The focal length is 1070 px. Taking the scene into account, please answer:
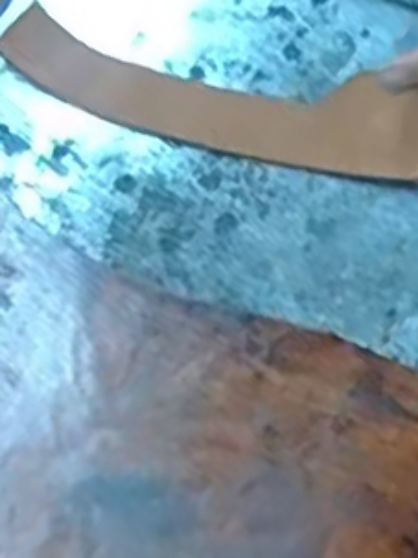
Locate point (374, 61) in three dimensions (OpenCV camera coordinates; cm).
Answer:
(8.1, -10.6, 53.0)

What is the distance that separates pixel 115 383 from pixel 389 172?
16.1cm

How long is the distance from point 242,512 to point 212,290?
101 mm

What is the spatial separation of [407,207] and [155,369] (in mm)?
140

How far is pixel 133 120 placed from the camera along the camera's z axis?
521 millimetres

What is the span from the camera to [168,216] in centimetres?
50.7

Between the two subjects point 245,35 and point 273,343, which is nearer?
point 273,343

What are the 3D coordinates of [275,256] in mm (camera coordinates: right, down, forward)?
(31, -10, 499)

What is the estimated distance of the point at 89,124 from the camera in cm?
52.0

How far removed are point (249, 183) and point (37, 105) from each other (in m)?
0.111

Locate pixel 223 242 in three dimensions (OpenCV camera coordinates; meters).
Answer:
(0.007, -0.017, 0.502)

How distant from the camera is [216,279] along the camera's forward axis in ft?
1.627

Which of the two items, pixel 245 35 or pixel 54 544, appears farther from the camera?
pixel 245 35

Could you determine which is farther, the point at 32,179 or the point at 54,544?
the point at 32,179

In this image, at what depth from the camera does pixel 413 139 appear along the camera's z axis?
513mm

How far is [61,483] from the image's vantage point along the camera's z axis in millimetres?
464

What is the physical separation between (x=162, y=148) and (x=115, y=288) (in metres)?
0.075

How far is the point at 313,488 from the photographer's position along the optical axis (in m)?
0.461

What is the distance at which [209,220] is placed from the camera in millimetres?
505

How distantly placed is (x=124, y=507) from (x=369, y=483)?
0.105 m

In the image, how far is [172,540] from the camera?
456mm
